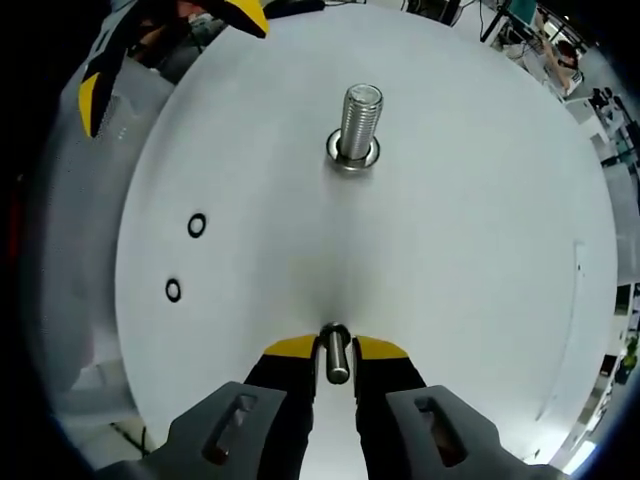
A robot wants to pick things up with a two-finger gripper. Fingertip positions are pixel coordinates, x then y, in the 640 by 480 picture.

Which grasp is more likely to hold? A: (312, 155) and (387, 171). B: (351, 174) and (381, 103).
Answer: B

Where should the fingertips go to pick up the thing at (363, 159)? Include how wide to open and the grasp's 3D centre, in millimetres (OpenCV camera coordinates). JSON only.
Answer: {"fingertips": [[321, 126], [391, 140]], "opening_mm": 41, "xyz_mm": [17, -65, 110]}

